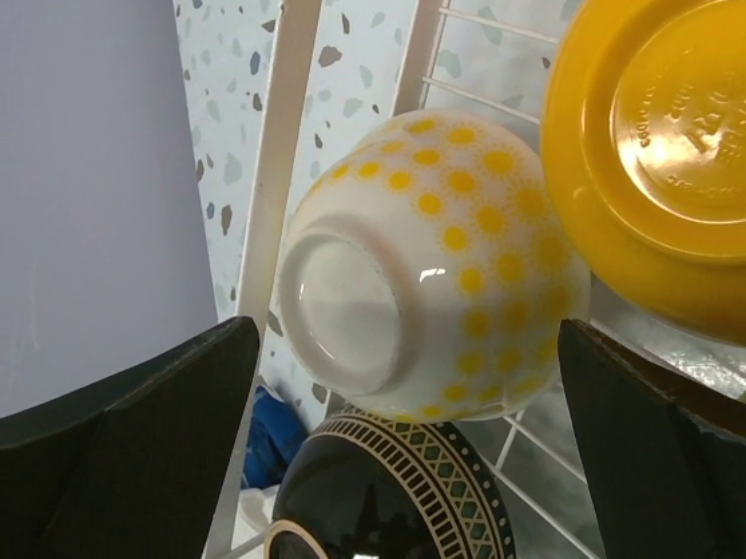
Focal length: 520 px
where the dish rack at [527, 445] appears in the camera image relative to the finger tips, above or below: below
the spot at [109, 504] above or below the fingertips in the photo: below
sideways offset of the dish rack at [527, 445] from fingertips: right 5 cm
